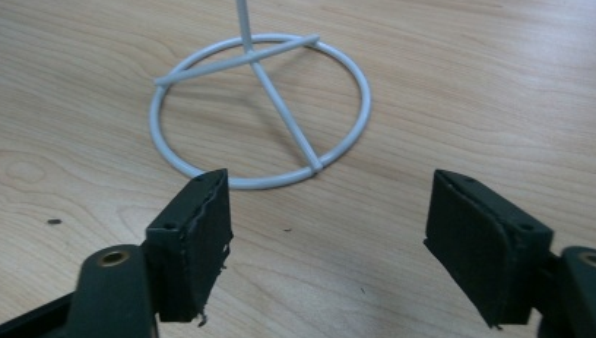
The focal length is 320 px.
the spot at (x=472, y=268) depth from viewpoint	7.7 cm
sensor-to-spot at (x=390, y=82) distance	20.9 cm
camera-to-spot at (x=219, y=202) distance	8.8 cm
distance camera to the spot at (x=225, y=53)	23.3 cm
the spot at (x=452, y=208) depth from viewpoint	8.6 cm
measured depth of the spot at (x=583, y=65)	21.3 cm
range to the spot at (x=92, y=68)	22.9 cm
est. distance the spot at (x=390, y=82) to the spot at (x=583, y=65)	13.4 cm
